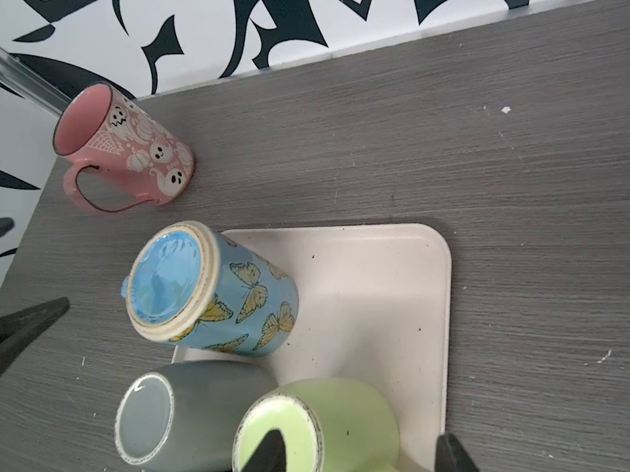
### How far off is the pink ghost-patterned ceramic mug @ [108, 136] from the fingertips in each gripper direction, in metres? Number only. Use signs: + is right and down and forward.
(-0.266, -0.012, 0.314)

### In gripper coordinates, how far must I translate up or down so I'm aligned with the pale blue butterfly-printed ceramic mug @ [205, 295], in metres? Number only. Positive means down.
0.053

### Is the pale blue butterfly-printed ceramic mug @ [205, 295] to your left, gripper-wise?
yep

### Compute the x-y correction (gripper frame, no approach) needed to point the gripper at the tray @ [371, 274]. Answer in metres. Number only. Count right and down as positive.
(0.003, 0.083)

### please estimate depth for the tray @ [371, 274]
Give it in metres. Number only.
0.329

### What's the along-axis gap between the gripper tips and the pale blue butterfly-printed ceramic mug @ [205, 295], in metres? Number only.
0.144

